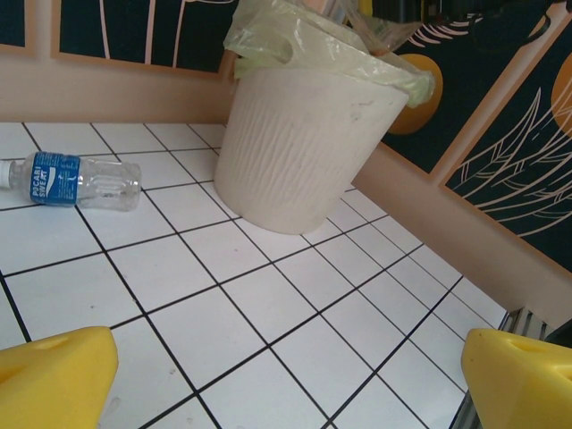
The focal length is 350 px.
Input: Is the blue-labelled bottle rightward of where the gripper currently is? Return a boolean.
Output: False
Input: distance camera the blue-labelled bottle
Output: About 40.5 cm.
